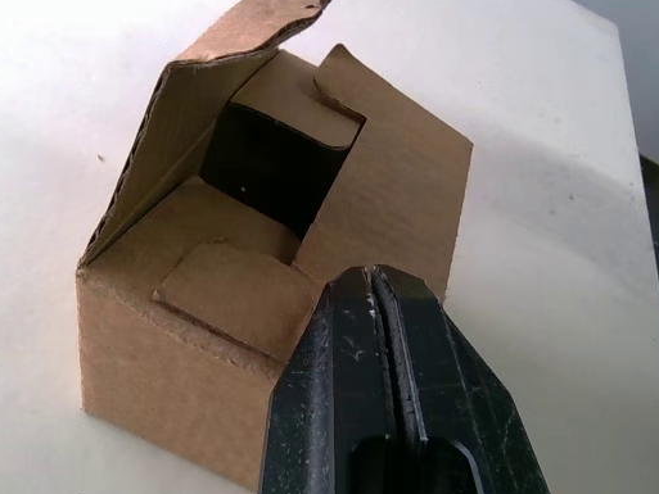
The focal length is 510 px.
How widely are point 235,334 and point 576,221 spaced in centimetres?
23.9

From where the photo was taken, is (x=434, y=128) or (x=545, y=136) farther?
(x=545, y=136)

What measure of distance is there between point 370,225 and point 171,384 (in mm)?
56

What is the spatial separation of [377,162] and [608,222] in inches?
8.24

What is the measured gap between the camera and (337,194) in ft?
0.400

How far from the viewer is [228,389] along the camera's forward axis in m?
0.097

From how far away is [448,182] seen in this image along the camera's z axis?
14.1 cm

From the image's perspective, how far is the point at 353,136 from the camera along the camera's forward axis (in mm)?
136

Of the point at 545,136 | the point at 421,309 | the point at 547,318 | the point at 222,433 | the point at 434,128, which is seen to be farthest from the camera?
the point at 545,136

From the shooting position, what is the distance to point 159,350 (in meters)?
0.095

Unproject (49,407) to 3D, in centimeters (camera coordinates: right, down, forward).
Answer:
(-7.0, 4.0, 12.6)

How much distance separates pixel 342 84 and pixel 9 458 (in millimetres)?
128

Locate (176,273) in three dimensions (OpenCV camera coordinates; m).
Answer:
(-0.028, 0.005, 0.092)

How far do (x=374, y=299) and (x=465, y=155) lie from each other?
0.090 metres

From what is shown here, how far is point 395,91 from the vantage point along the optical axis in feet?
0.508

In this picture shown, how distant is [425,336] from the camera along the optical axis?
68 mm

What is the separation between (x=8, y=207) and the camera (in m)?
0.161

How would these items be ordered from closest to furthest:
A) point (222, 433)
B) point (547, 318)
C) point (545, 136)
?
point (222, 433) → point (547, 318) → point (545, 136)

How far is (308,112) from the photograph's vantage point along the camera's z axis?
0.134 meters

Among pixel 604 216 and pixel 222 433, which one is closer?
pixel 222 433

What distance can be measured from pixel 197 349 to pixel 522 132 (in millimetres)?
279

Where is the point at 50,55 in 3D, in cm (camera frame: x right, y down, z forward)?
(-11.8, -8.1, 21.1)
